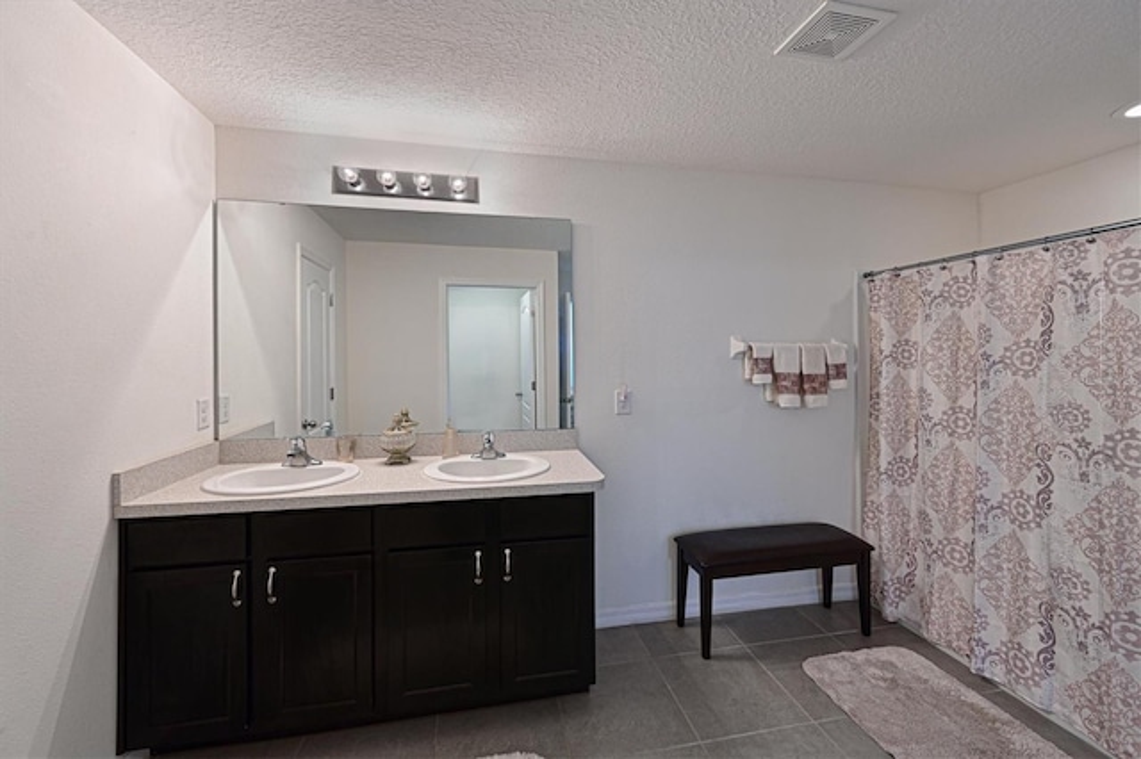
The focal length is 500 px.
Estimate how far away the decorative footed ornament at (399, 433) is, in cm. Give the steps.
Opposite edges: (403, 408), (398, 465)
Real size ≈ 25.2 cm
Apparent size = √((403 - 398)² + (465 - 408)²) = 57 px
Depth = focal length · real size / apparent size = 500 · 25.2 / 57 = 221.1 cm
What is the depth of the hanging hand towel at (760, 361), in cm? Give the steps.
Opposite edges: (760, 342), (760, 385)
Real size ≈ 22.5 cm
Apparent size = 385 - 342 = 43 px
Depth = focal length · real size / apparent size = 500 · 22.5 / 43 = 261.6 cm
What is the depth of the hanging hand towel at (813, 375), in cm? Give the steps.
Opposite edges: (812, 343), (816, 408)
Real size ≈ 34.7 cm
Apparent size = √((816 - 812)² + (408 - 343)²) = 65 px
Depth = focal length · real size / apparent size = 500 · 34.7 / 65 = 266.9 cm
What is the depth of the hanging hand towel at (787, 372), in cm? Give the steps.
Opposite edges: (786, 343), (787, 408)
Real size ≈ 34.6 cm
Apparent size = √((787 - 786)² + (408 - 343)²) = 65 px
Depth = focal length · real size / apparent size = 500 · 34.6 / 65 = 266.2 cm
